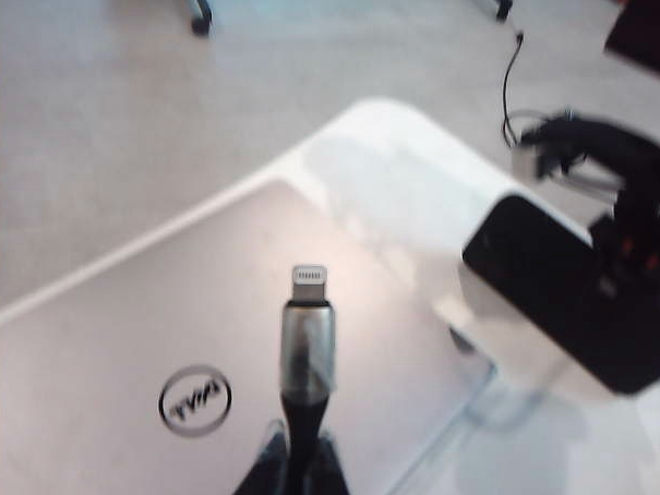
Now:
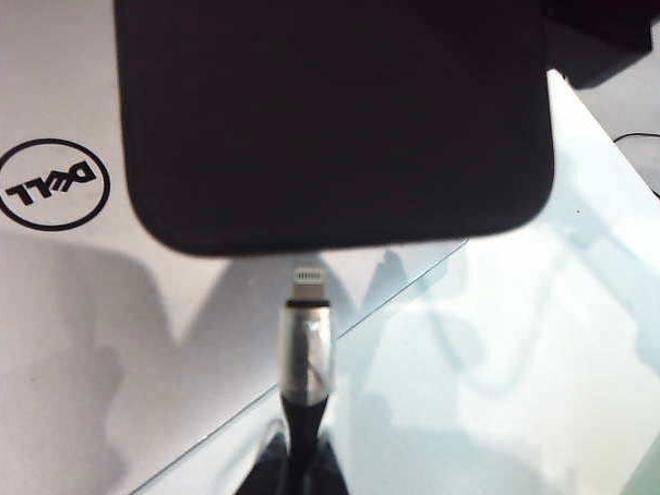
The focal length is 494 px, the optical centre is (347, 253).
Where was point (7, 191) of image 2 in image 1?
[169, 412]
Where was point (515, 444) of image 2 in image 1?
out of view
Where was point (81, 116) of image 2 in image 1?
[206, 347]
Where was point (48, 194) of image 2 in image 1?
[193, 410]
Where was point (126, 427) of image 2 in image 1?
out of view
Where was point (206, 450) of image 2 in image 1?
out of view
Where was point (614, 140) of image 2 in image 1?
hidden
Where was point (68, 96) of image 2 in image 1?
[196, 336]
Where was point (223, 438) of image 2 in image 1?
out of view
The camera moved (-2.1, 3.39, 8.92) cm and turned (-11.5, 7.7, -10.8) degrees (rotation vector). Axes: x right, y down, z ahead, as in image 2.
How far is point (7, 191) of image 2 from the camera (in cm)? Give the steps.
Match in image 1: (169, 412)
Lens distortion: small
Corrected for the turn = (169, 412) rotated by (11.5, -7.7, 10.8) degrees = (80, 272)
Disparity in y = 272 - 191 = 81 px
Pixels from centre = 272 - 253 = 19 px
Depth = (focal length × move down - pixels from centre × move ahead) / disparity = (494 × 3.39 - 19 × 8.92) / 81 = (1674.66 - 169.48) / 81 = 1505.18 / 81 = 18.6 cm
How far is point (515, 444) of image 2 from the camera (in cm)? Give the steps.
Match in image 1: out of view, so can't triangulate
Depth by eye ≈ 24.9 cm
